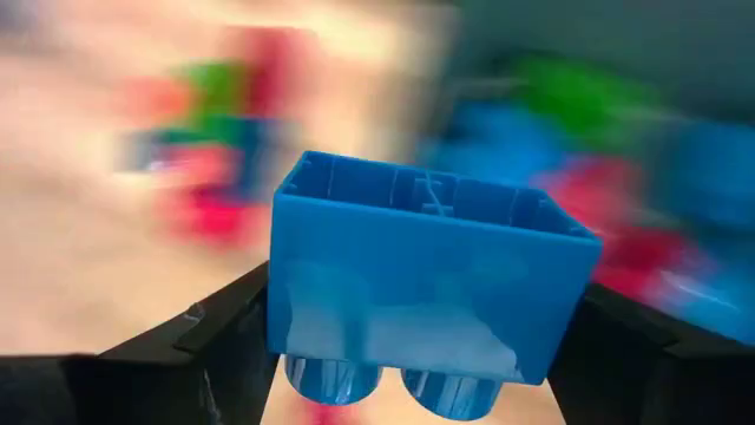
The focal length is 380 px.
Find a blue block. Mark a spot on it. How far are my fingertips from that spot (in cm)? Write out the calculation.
Where the fingertips would meet: at (413, 274), depth ≈ 10.9 cm
Blue block: at (433, 263), depth ≈ 7.7 cm
Forward = object depth - fingertip depth = 7.7 - 10.9 = -3.2 cm
Right of the fingertips ≈ 0.1 cm
Down from the fingertips ≈ -0.8 cm
Straight-line distance = √(forward² + right² + down²) = √((-3.2)² + 0.1² + (-0.8)²) = 3.3 cm
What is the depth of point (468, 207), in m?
0.104
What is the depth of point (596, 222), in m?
0.248
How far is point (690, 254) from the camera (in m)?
0.237
